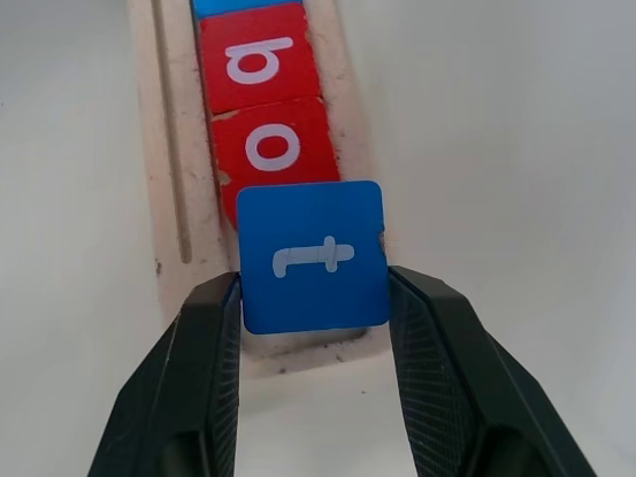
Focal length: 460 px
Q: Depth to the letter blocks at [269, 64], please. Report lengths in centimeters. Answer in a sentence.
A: The z-distance from the camera to the letter blocks at [269, 64] is 11.7 cm.
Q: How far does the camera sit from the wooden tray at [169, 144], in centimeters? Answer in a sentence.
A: The range from the camera to the wooden tray at [169, 144] is 11.6 cm.
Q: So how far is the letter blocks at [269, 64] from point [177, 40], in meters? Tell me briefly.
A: Straight-line distance, the letter blocks at [269, 64] to point [177, 40]: 0.030 m.
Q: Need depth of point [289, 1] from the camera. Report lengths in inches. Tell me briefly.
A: The distance from the camera to point [289, 1] is 4.8 in.
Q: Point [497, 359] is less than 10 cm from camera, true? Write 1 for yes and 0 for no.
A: 1
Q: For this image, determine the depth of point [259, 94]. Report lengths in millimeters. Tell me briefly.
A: In camera coordinates, point [259, 94] has a depth of 115 mm.
